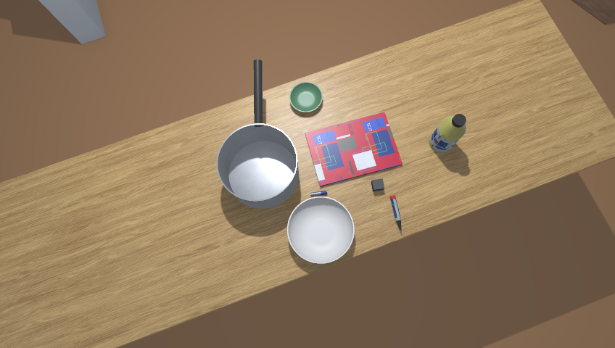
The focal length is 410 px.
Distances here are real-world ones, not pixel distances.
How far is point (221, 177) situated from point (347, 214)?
0.330 m

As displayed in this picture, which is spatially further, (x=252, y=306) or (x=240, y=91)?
(x=240, y=91)

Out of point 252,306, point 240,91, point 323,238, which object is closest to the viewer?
point 323,238

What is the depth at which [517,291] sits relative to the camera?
171.0cm

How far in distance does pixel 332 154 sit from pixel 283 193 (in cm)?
19.5

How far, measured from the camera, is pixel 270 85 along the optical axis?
6.566ft

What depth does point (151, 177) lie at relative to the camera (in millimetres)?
1113

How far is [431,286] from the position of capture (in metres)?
1.725

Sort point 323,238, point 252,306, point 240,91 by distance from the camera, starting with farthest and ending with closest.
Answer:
point 240,91 > point 252,306 > point 323,238

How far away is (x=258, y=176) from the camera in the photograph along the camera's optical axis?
1.100 metres

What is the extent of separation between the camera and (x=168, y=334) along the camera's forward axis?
5.597 ft

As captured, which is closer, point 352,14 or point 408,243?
point 408,243

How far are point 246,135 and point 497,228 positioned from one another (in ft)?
4.178

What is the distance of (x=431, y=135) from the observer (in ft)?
3.598

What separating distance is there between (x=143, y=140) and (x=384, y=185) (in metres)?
0.679

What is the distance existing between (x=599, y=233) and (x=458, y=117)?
4.186 feet

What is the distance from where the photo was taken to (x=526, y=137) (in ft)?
3.645

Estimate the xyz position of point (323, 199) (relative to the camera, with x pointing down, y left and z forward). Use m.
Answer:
(0.067, -0.040, 1.049)

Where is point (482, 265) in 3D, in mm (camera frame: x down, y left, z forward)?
(395, -753, 1742)

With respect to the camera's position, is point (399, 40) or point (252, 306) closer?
point (252, 306)

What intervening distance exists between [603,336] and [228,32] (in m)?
2.179

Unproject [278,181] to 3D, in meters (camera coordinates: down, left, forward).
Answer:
(0.021, 0.077, 1.095)

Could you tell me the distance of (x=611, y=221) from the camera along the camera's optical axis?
1.775m
